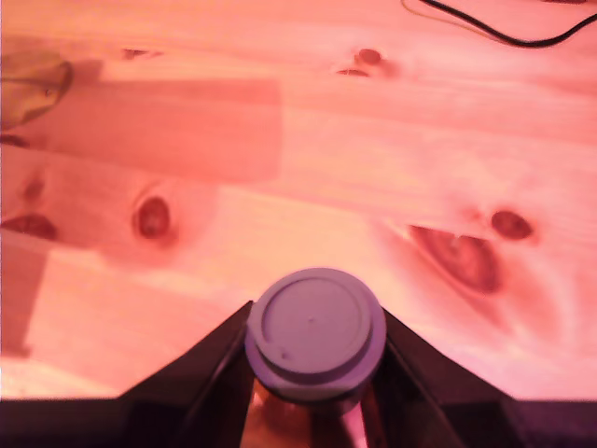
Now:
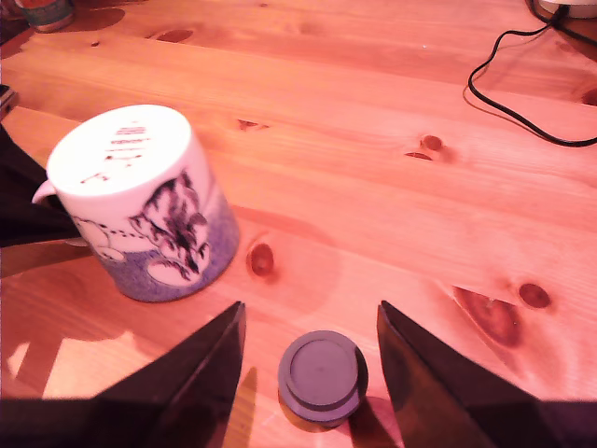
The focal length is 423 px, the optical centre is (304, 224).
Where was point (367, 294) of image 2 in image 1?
[296, 248]
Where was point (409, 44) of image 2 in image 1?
out of view
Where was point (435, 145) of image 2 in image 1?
[372, 59]
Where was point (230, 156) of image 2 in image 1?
[112, 92]
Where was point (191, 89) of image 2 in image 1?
[64, 18]
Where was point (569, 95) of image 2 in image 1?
out of view
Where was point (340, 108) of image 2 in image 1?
[253, 26]
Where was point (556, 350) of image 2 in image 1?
[546, 291]
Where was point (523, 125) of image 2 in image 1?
[475, 29]
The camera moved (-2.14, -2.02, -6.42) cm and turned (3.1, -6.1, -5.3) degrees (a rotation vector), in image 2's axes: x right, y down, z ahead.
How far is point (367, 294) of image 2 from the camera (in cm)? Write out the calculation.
In image 1: (296, 248)
Lens distortion: small
Without the rotation = (296, 248) rotated by (-3.1, 6.1, 5.3) degrees = (338, 272)
Parallax in x = 338 − 367 = -29 px
Pixels from centre = 338 − 304 = 34 px
Depth = (focal length × move right − pixels from centre × move ahead) ÷ parallax = (423 × (-2.14) − 34 × (-6.42)) ÷ (-29) = (-905.22 − (-218.28)) ÷ (-29) = -686.94 ÷ (-29) = 23.7 cm
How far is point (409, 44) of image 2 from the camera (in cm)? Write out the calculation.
In image 1: out of view, so can't triangulate
Depth by eye ≈ 40.6 cm
